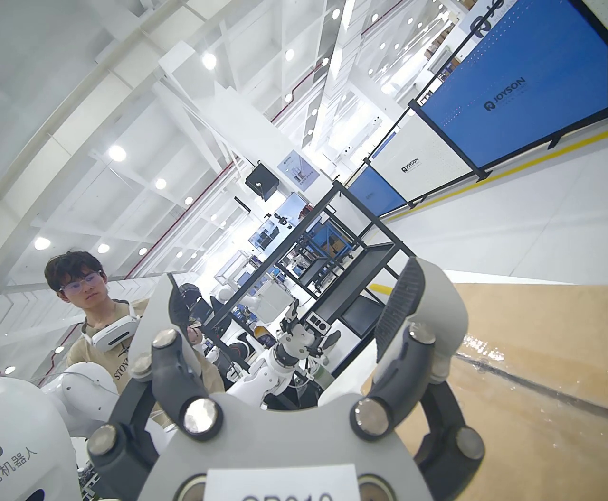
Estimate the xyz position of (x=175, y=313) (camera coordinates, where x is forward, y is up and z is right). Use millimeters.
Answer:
(95, -25, -49)

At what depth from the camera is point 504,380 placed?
0.211 m

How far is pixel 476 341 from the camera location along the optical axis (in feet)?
0.886

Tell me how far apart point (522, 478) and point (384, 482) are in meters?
0.219

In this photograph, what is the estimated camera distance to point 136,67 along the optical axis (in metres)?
2.488

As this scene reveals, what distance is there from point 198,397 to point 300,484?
1.34 inches

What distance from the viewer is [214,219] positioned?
5.438m

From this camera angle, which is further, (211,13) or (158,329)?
(211,13)

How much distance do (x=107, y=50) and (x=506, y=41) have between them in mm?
3901

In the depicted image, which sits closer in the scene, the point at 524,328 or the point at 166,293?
the point at 166,293

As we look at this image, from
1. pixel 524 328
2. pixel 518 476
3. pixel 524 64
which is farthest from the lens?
pixel 524 64

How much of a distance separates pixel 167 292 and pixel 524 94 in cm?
273.7

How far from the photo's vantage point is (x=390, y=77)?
483.0cm

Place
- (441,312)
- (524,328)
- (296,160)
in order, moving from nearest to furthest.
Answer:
(441,312)
(524,328)
(296,160)

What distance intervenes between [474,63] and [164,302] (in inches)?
107.40

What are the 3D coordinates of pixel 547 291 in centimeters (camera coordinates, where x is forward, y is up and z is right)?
(23.3, -4.2, 27.8)

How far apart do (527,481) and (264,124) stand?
433.8 cm

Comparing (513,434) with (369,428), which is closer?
(369,428)

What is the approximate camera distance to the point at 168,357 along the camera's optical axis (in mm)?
72

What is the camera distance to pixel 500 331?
251 mm

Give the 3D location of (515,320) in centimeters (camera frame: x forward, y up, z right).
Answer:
(24.5, -7.6, 24.7)

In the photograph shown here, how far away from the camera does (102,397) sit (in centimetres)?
43.0

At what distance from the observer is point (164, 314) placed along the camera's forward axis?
0.090 meters
